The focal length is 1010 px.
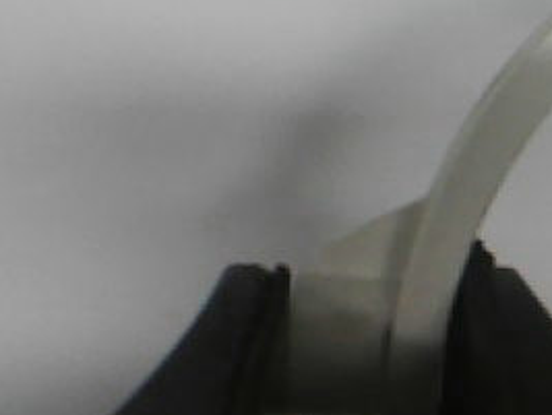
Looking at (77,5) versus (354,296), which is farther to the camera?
(77,5)

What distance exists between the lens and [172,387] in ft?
0.311

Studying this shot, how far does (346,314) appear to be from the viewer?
0.121 meters

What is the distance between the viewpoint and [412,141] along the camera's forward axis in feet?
0.694

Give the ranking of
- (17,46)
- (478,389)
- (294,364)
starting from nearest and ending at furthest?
(478,389) → (294,364) → (17,46)

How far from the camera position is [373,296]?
121mm

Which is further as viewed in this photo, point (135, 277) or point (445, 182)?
point (135, 277)

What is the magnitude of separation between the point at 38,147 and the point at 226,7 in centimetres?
4.7

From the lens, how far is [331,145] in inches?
8.27

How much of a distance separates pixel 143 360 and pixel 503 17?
103 mm

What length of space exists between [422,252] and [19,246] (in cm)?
11.3

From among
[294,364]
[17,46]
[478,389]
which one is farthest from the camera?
[17,46]

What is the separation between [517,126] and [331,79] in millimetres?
102

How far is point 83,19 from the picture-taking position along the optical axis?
20.5cm

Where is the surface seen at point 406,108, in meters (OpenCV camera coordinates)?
(0.027, -0.021, 0.211)

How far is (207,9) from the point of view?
0.678 feet

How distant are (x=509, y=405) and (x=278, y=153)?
124mm

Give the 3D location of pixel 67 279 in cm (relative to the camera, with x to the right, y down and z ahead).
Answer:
(-4.1, 1.4, 20.7)

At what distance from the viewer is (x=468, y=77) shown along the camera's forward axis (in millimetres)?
212

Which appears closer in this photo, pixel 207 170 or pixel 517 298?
pixel 517 298

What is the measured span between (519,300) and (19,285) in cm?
12.1

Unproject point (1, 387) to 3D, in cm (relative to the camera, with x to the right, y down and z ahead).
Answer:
(-5.2, 3.4, 20.6)

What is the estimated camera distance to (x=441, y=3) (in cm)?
21.1
